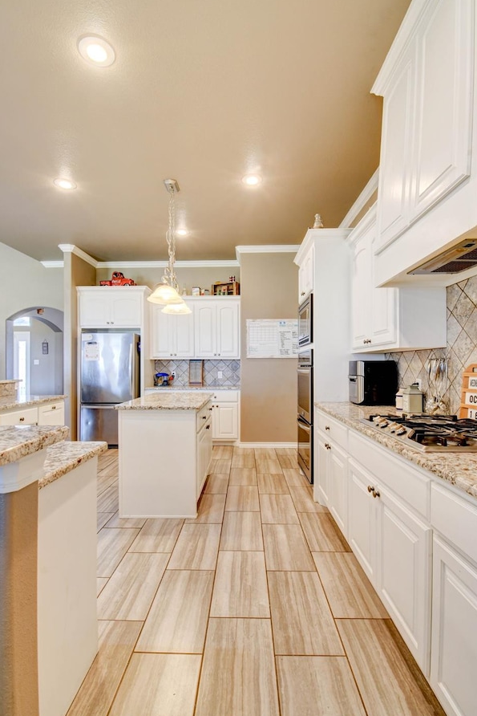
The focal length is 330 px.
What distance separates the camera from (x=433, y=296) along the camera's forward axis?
1996 mm

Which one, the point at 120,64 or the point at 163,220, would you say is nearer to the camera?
the point at 120,64

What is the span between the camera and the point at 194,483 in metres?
2.49

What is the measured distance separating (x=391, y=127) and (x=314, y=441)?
2213 millimetres

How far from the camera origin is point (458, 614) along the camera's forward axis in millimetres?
912

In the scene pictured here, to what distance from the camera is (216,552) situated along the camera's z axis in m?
2.02

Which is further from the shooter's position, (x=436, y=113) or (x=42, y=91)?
(x=42, y=91)

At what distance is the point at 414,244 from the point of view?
1447 millimetres

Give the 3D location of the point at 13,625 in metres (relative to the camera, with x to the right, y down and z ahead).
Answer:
(-0.54, 0.64, 0.76)

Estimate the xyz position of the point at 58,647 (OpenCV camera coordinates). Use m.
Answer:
(-0.57, 0.91, 1.00)

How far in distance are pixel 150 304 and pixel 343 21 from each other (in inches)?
151

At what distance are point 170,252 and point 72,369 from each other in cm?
244

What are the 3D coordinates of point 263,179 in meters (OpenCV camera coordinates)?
(0.22, -1.57, 2.93)

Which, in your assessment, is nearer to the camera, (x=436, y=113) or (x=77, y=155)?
(x=436, y=113)

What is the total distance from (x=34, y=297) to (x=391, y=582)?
18.9ft

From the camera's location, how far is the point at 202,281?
5.20m

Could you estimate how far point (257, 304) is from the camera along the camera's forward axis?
4.61m

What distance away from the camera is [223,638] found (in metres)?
1.37

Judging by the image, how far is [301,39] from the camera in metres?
1.69

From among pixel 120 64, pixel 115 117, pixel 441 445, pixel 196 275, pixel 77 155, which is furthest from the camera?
pixel 196 275

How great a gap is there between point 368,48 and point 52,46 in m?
1.63

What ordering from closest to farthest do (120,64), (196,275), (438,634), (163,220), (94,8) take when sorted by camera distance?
(438,634), (94,8), (120,64), (163,220), (196,275)

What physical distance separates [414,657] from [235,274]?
4812mm
